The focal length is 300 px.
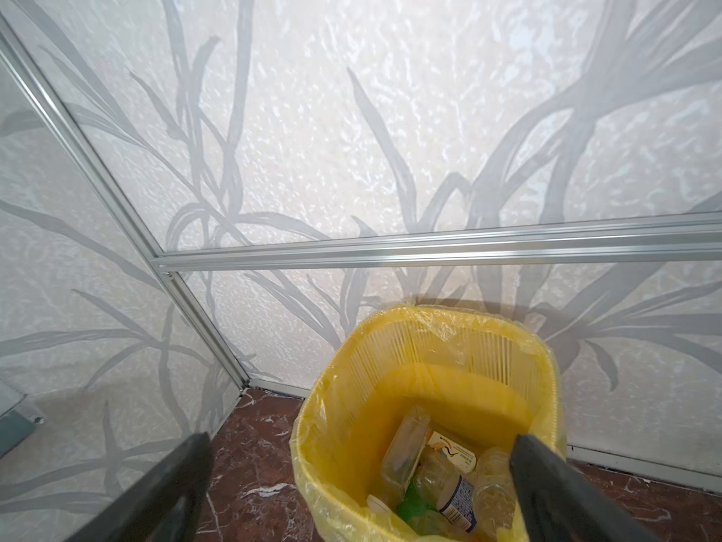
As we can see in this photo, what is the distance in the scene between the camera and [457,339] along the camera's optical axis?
411 millimetres

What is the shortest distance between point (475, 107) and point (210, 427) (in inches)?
35.71

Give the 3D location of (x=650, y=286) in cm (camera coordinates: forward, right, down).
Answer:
(34.7, 32.5, 1.6)

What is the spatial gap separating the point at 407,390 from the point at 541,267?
0.270 meters

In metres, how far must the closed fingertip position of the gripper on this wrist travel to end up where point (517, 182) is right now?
0.332

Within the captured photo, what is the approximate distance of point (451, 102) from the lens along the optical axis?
12.62 inches

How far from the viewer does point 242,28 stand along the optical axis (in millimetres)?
357

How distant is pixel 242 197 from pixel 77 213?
0.347 metres

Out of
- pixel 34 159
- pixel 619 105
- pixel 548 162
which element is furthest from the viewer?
pixel 34 159

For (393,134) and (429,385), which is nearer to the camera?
(393,134)

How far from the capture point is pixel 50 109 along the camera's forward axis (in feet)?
1.727

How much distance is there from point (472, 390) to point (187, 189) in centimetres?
57.2

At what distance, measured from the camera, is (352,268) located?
50.7 cm

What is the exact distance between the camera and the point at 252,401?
31.25 inches

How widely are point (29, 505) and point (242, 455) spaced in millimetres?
348

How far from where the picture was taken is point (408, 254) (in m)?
0.417

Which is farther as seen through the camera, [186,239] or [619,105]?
[186,239]

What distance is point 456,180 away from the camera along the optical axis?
1.191 ft

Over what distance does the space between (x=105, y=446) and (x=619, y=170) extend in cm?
93.3

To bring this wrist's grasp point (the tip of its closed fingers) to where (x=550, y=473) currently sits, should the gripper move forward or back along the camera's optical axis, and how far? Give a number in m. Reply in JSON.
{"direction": "back", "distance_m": 0.018}

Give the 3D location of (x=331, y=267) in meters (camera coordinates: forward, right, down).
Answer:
(0.478, -0.047, -0.005)

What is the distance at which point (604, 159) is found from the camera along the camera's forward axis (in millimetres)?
298

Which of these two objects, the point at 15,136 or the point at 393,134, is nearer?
the point at 393,134

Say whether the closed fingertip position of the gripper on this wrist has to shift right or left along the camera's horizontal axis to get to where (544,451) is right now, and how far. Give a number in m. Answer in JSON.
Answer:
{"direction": "right", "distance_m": 0.051}

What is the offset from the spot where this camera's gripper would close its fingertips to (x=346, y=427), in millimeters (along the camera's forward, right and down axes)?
(312, -17, 145)

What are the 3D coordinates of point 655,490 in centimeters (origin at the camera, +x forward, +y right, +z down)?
(44.2, 42.5, 29.6)

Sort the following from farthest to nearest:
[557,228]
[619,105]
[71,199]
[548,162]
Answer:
[71,199], [557,228], [548,162], [619,105]
